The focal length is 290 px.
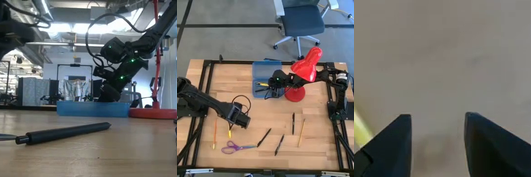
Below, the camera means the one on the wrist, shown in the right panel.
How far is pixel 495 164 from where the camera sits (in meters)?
0.078

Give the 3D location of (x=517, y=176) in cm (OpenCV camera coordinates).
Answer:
(1.6, 1.9, 6.6)

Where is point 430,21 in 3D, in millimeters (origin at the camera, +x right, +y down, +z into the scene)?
(-7, -37, 161)

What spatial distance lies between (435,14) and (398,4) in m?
0.021

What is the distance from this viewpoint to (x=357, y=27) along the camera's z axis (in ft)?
0.522

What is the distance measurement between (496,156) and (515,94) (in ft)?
0.342

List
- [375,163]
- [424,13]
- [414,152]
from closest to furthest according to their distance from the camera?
[375,163] → [424,13] → [414,152]

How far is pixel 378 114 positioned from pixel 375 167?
114 millimetres

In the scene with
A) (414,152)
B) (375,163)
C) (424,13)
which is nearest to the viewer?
(375,163)

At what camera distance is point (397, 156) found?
7.0 cm

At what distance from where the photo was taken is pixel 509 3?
0.529 ft

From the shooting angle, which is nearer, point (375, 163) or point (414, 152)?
point (375, 163)

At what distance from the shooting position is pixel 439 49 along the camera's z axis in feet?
0.544

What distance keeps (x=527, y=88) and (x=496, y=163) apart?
10.6cm

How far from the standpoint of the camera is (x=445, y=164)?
0.187 meters

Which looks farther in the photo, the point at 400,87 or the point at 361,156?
the point at 400,87

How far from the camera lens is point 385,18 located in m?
0.159

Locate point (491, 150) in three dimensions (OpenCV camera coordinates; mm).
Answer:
(12, 16, 79)

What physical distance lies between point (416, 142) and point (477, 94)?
0.047 m

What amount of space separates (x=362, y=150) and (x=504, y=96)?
0.118 meters

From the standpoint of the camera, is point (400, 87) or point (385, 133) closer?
point (385, 133)

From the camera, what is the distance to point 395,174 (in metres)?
0.066

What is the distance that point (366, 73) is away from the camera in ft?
0.548
